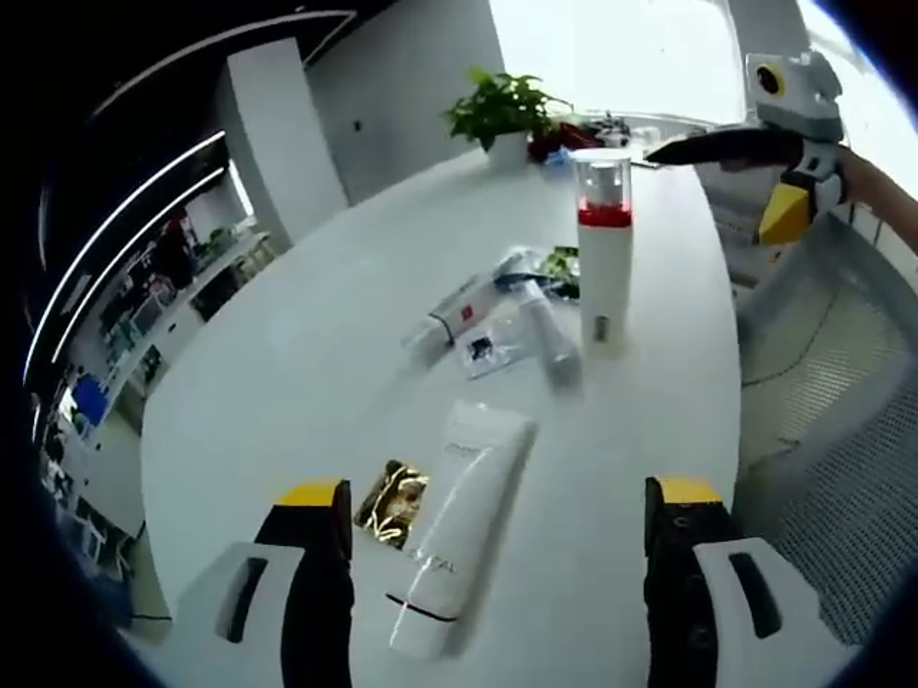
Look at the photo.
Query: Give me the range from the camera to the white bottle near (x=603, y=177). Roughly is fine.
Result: 16 cm
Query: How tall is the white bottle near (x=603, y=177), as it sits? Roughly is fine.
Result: 16 cm
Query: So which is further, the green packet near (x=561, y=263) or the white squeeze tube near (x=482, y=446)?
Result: the green packet
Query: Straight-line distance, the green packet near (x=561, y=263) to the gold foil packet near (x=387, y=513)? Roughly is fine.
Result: 33 cm
